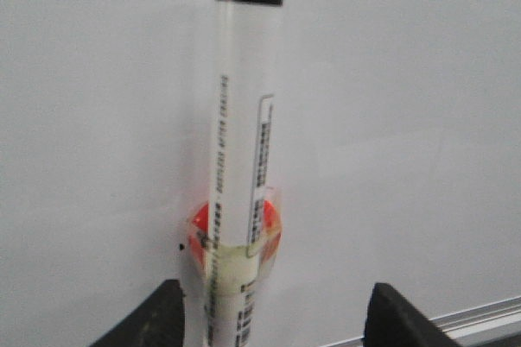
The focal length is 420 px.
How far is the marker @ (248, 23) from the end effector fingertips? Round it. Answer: About 7 cm straight-line.
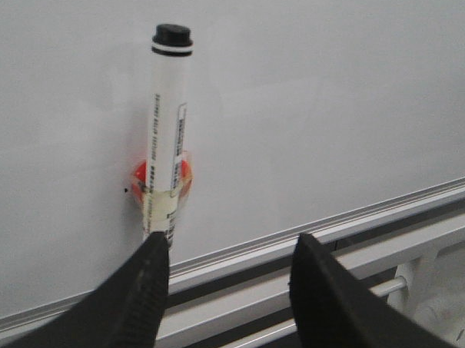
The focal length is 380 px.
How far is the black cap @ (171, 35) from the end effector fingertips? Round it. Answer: About 8 cm straight-line.
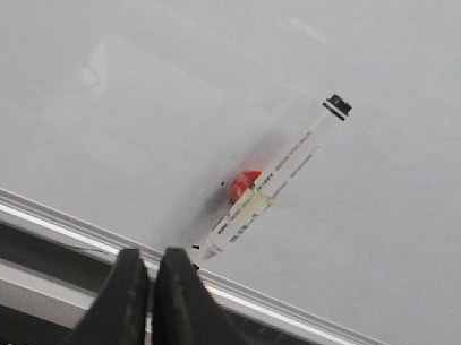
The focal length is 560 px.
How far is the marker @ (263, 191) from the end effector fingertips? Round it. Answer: About 21 cm straight-line.
